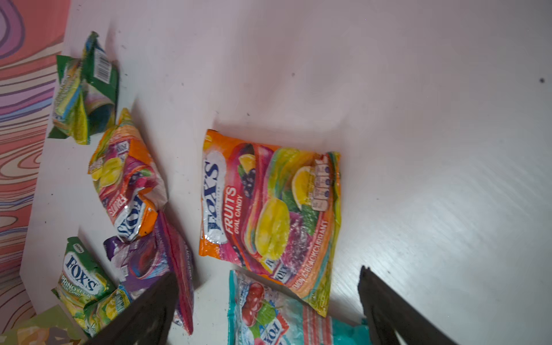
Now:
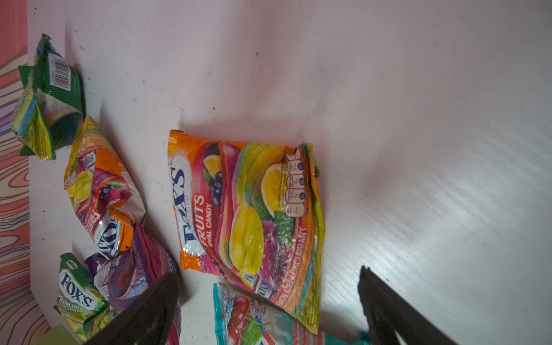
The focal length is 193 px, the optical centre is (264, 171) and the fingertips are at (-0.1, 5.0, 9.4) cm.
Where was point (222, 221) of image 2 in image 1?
[251, 211]
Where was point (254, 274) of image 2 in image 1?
[275, 260]
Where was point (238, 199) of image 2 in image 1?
[269, 193]
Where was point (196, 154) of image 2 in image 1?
[231, 152]
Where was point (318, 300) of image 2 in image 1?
[329, 286]
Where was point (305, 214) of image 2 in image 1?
[327, 209]
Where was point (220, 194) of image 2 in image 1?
[252, 188]
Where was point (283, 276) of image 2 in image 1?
[302, 262]
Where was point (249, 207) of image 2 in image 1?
[279, 200]
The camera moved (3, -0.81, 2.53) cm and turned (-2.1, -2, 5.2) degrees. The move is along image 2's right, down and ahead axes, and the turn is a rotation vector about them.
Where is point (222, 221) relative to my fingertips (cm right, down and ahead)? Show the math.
Match in image 1: (251, 211)
Lens distortion: small
Without the rotation = (251, 211) rotated by (2.1, 2, -5.2) degrees = (261, 204)
Parallax in x = 261 - 222 = 39 px
Pixels from centre = 261 - 264 = -3 px
Depth = (focal length × move right - pixels from centre × move ahead) / parallax = (193 × 3 - (-3) × 2.53) / 39 = (579 - (-7.59)) / 39 = 586.59 / 39 = 15.0 cm
Right of the camera ≈ -3.3 cm
Down from the camera ≈ 3.6 cm
From the fingertips = (right, down, depth) - fingertips = (-3.3, 3.6, 15.0) - (-0.1, 5.0, 9.4) = (-3.2, -1.4, 5.6) cm
If I closed now, would that point be between the fingertips? no
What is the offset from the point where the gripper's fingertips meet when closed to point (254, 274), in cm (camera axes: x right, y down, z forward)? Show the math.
Match in image 1: (275, 260)
Lens distortion: small
Without the rotation = (275, 260) rotated by (2.1, 2, -5.2) degrees = (289, 250)
Parallax in x = 289 - 254 = 35 px
Pixels from centre = 289 - 264 = 25 px
Depth = (focal length × move right - pixels from centre × move ahead) / parallax = (193 × 3 - 25 × 2.53) / 35 = (579 - 63.25) / 35 = 515.75 / 35 = 14.7 cm
Right of the camera ≈ -0.8 cm
Down from the camera ≈ 7.4 cm
From the fingertips = (right, down, depth) - fingertips = (-0.8, 7.4, 14.7) - (-0.1, 5.0, 9.4) = (-0.7, 2.4, 5.3) cm
If I closed now, would that point be between the fingertips? no
